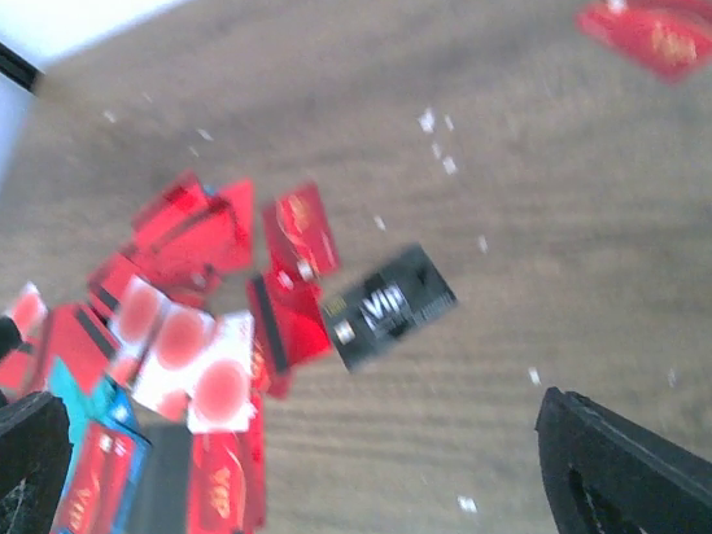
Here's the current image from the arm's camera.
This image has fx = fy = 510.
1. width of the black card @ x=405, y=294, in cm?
The black card @ x=405, y=294: about 4.8cm.
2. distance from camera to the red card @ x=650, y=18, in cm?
The depth is 32.3cm.
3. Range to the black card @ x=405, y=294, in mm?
Approximately 336mm.
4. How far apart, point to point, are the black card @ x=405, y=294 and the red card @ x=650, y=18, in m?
Best guess: 0.238m.
